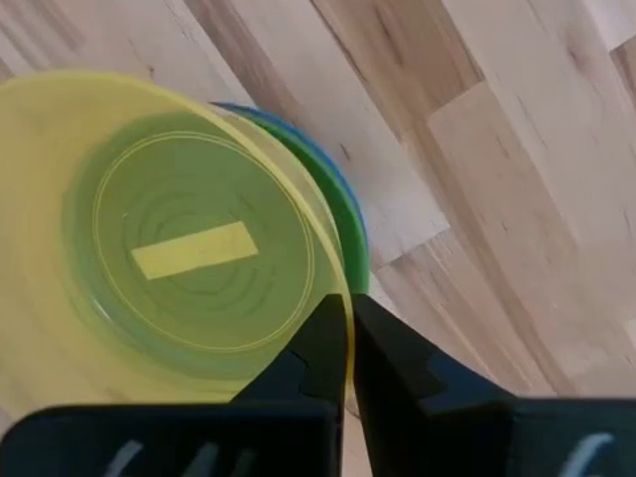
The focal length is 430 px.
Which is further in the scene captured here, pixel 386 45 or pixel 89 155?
pixel 386 45

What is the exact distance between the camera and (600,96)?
0.598 ft

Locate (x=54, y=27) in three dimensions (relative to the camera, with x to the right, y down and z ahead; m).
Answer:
(-0.121, -0.097, 0.194)

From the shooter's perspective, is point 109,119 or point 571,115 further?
point 571,115

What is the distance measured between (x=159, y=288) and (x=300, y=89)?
0.349 ft

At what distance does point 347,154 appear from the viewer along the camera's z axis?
0.652ft

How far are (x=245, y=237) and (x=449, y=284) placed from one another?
122mm

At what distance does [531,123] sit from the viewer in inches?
7.40

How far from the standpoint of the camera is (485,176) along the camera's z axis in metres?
0.197

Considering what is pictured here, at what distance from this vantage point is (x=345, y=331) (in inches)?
3.31

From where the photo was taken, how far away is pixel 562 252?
0.673 ft

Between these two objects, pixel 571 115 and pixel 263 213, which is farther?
pixel 571 115

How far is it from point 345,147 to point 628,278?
14.9 centimetres

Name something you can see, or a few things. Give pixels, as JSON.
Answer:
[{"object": "green bowl", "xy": [345, 229]}]

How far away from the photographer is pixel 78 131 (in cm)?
11.8

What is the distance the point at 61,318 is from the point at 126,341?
0.071 feet

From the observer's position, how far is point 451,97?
0.188 meters

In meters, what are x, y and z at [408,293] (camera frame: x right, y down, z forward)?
(0.046, 0.028, 0.218)
